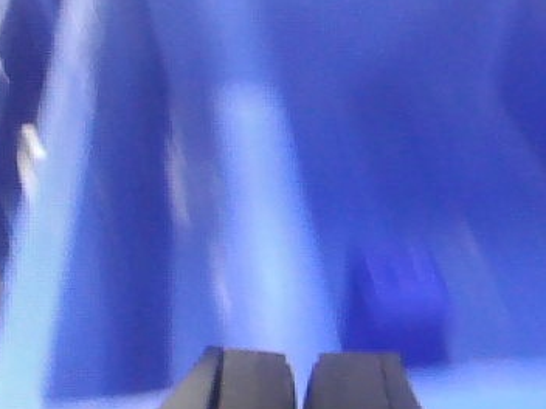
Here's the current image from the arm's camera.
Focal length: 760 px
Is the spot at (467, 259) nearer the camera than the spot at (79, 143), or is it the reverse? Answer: the spot at (79, 143)
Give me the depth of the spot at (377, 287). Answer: around 386mm
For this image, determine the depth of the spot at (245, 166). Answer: around 599mm
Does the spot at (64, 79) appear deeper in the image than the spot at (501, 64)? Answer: no
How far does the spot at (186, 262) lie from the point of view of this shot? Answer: around 511mm
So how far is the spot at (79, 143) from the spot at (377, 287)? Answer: around 163mm
